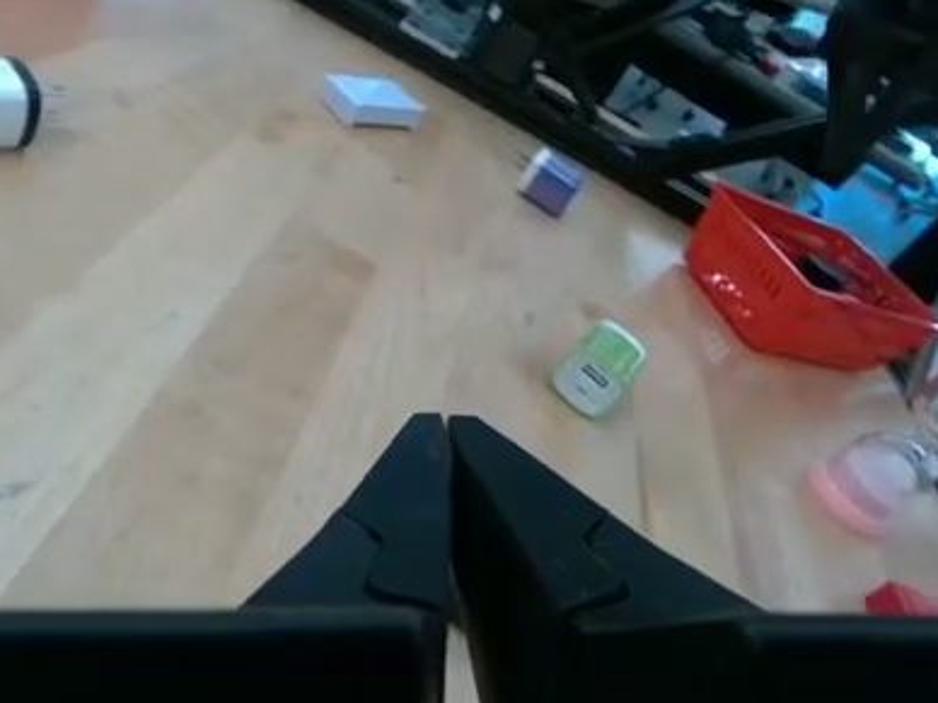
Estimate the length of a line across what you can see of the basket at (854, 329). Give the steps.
Real span ≈ 15.6 cm
Edges: (690, 246), (924, 340)
Span in the image = sqrt((924 - 690)^2 + (340 - 246)^2) = 252 px
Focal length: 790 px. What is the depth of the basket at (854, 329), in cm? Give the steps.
Depth = focal length * real span / span in the image = 790 * 15.6 / 252 = 48.9 cm
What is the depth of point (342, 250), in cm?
36.2
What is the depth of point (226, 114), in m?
0.410
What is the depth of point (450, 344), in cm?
34.4
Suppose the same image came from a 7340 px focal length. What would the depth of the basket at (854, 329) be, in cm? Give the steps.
Depth = focal length * real span / span in the image = 7340 * 15.6 / 252 = 454.4 cm
